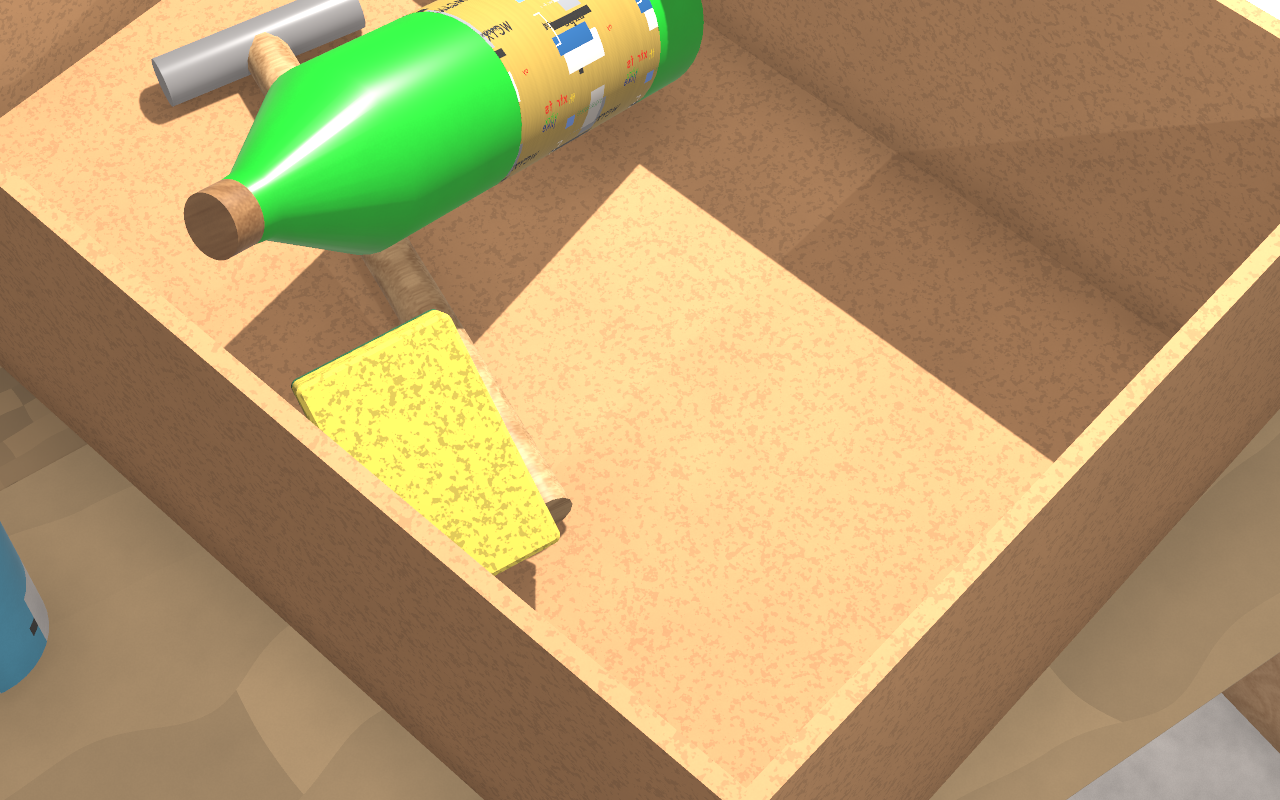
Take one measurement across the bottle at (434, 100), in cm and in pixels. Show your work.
Actual span ~ 8.5 cm
Edges: (390, 23), (486, 189)
Apparent span = sqrt((486 - 390)**2 + (189 - 23)**2) = 192 px
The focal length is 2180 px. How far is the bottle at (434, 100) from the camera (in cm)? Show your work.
Distance from the camera = focal length * actual span / apparent span = 2180 * 8.5 / 192 = 96.5 cm
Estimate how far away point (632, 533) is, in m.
1.000
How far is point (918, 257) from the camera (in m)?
1.081
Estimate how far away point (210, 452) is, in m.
0.876
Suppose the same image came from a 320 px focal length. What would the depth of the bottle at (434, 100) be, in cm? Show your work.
Distance from the camera = focal length * actual span / apparent span = 320 * 8.5 / 192 = 14.2 cm
